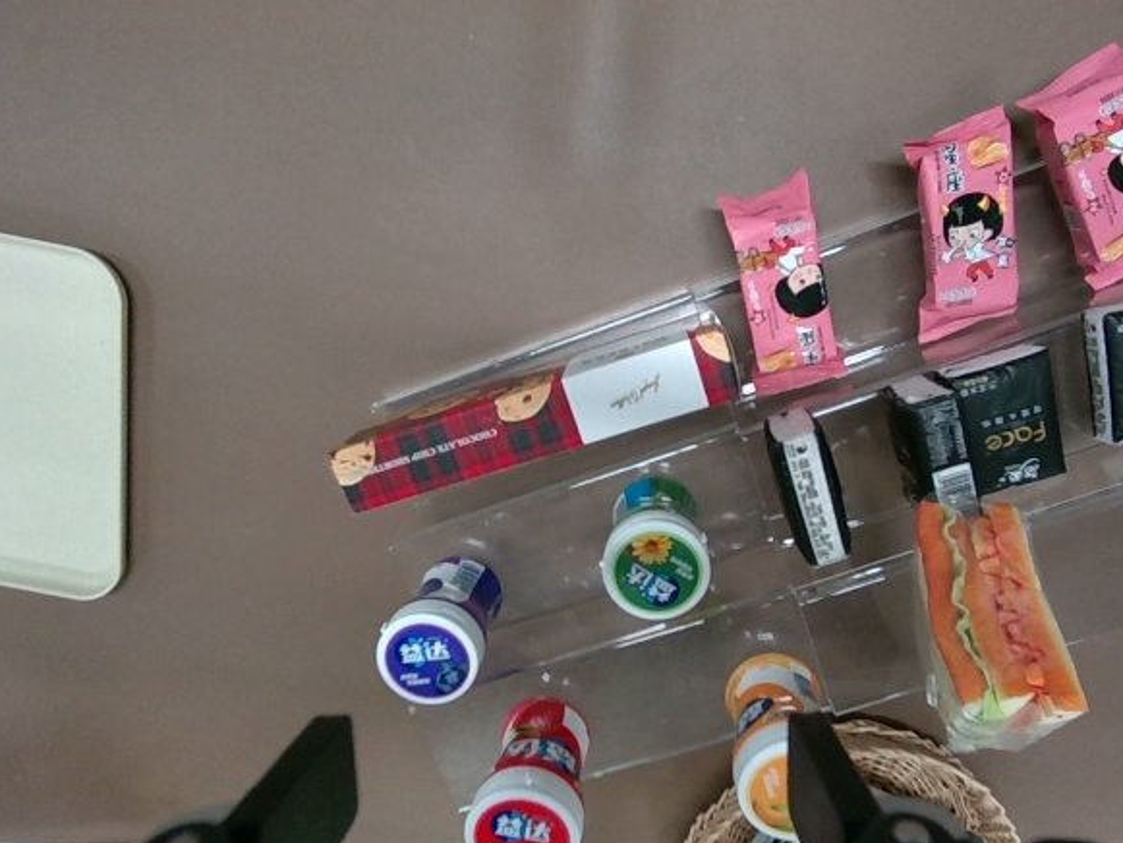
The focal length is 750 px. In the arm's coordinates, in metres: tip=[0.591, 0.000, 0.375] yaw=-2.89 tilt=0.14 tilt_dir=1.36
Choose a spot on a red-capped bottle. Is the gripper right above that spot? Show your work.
Red-capped bottle: pixel (524, 813)
Spot straight below the gripper: (645, 406)
Offset right in the image ≈ -0.051 m
Offset up in the image ≈ -0.149 m
Image right, in the arm's axes = (cos(yaw), sin(yaw)) = (cos(-2.89), sin(-2.89)) = (-0.969, -0.249)
Image up, in the arm's axes = (-sin(yaw), cos(yaw)) = (0.249, -0.969)
Move = offset right × image right + offset up × image up = -0.051 × (-0.969, -0.249) + (-0.149) × (0.249, -0.969) = (0.012, 0.157) m
Goal = tip + move = (0.591, 0.000) + (0.012, 0.157) = (0.603, 0.157) m
Distance to move = √(0.012² + 0.157²) = 0.157 m
Lined up (within 0.02 m)? 0.157 ≥ 0.02, so no
